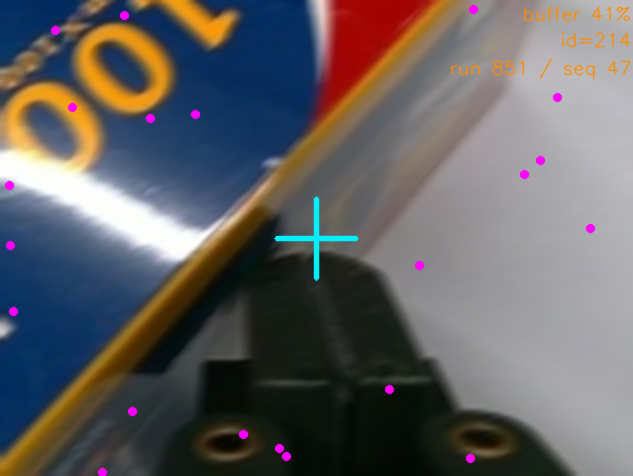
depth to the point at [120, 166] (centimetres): 8.3
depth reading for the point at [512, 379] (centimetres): 13.9
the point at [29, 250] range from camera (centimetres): 7.8
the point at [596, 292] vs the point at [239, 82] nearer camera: point at [239, 82]
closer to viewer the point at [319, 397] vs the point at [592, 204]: point at [319, 397]
